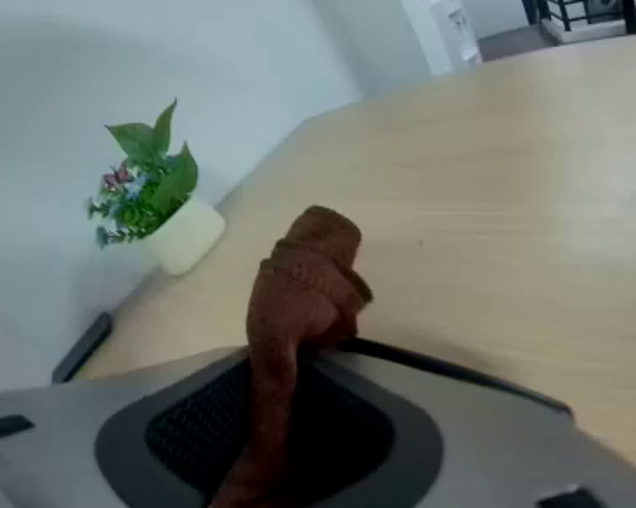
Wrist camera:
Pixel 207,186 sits 0.49 m from the camera.
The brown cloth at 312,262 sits 0.10 m from the camera.
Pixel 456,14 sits 1.11 m from the camera.
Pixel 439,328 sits 0.16 m from the camera.
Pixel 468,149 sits 0.25 m from the camera.
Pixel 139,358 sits 0.26 m from the camera.
